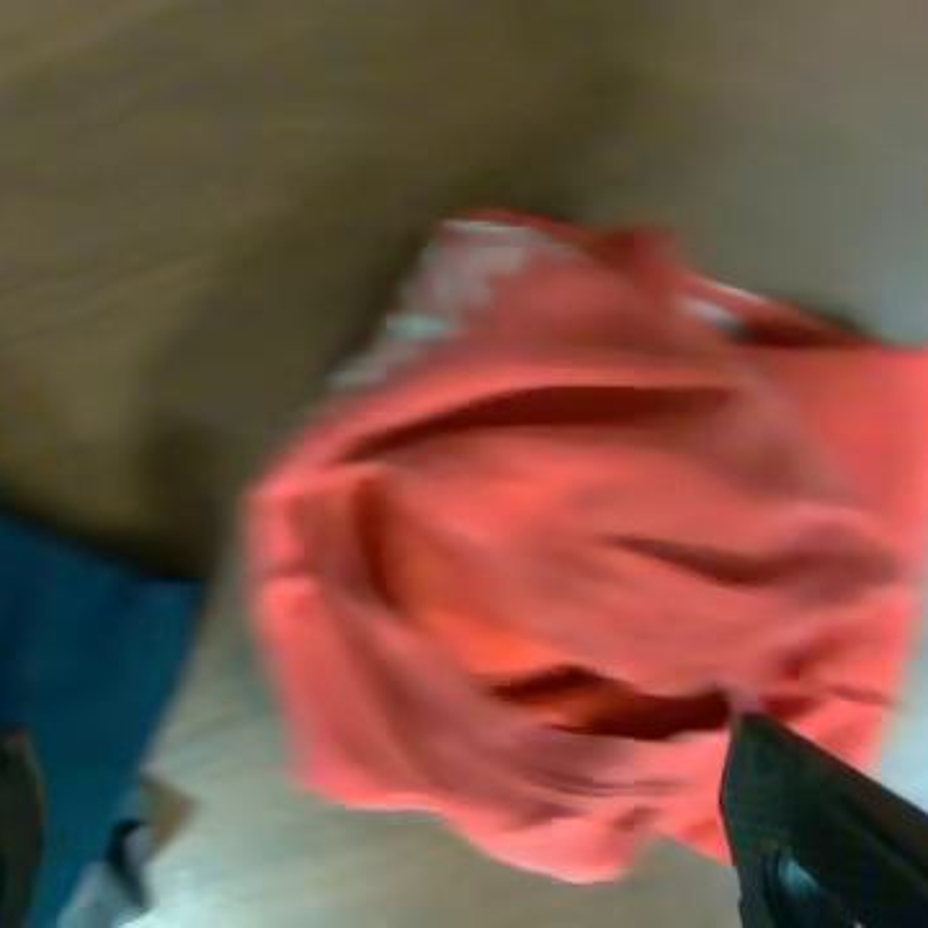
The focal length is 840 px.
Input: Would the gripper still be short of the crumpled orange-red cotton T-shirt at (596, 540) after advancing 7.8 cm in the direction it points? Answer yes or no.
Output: Yes.
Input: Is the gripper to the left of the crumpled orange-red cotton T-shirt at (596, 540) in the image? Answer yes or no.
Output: Yes.
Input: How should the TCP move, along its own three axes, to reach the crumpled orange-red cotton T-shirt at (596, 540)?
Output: 5.8 cm right, 4.8 cm down and 12.8 cm forward.
